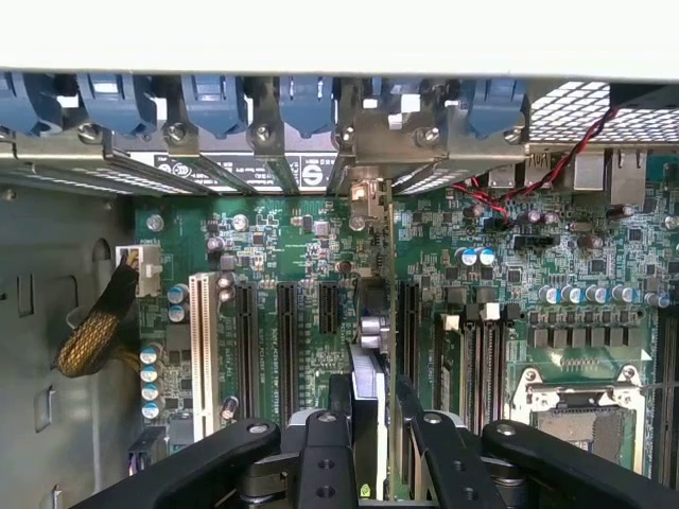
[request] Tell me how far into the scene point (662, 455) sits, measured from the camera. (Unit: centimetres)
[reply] Roughly 22.9 cm.
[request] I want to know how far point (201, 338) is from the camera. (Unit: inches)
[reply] Roughly 7.8 in.
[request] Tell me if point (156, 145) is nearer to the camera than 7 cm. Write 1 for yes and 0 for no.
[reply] 0
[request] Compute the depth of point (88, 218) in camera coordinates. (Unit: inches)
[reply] Roughly 7.0 in.
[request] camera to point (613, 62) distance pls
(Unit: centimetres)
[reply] Roughly 6.1 cm.
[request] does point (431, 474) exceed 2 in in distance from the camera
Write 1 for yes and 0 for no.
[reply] 1
